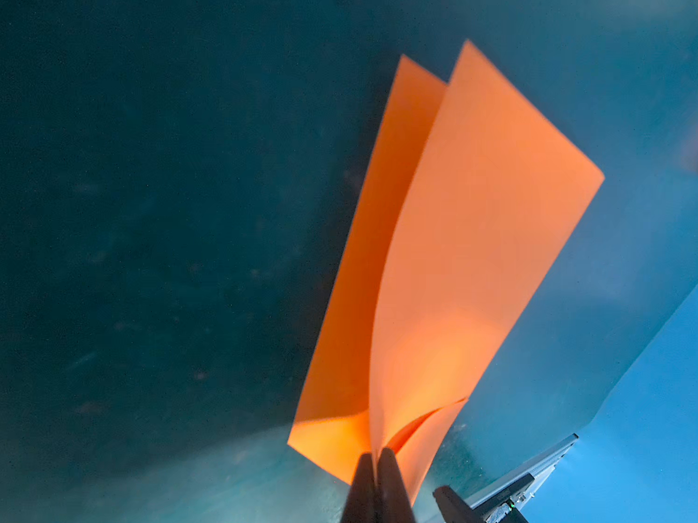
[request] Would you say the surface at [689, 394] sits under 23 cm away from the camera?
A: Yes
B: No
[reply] B
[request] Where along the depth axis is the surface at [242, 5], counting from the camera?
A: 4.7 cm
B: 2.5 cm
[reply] A
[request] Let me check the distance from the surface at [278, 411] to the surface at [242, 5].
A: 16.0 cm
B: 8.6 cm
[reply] B
